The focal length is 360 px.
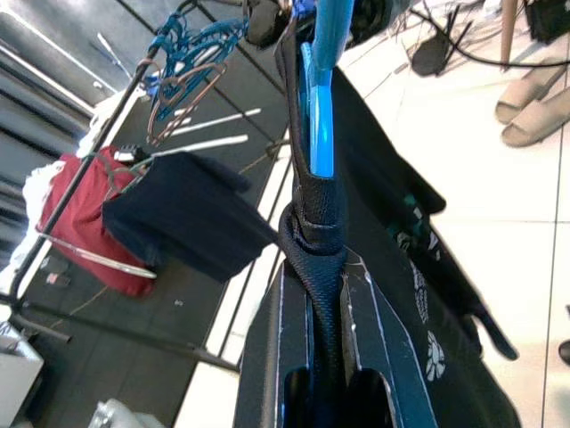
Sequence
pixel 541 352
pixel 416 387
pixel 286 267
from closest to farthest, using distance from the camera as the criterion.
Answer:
pixel 416 387 → pixel 286 267 → pixel 541 352

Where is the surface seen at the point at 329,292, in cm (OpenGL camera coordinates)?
(0.9, -1.8, -7.9)

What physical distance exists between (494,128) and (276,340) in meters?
1.359

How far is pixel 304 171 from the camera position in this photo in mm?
85

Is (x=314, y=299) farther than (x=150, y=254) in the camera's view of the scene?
No

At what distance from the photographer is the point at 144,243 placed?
1.004 meters

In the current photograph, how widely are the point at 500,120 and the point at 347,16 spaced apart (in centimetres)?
130.4

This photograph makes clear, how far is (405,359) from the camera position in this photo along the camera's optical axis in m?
0.067

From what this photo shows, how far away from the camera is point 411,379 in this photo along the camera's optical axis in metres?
0.064

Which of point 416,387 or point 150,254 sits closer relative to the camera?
point 416,387

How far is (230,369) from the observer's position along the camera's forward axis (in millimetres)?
1093

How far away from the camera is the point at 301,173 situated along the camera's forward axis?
0.085 metres

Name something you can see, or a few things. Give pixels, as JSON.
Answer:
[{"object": "blue hanger", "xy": [320, 107]}]

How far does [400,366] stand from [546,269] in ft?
3.570

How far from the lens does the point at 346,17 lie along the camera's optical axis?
3.05 inches

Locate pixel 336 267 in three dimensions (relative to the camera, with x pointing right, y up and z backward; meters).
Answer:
(0.011, -0.013, -0.083)

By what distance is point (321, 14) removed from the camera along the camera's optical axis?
0.078m

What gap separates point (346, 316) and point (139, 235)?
101.0 cm
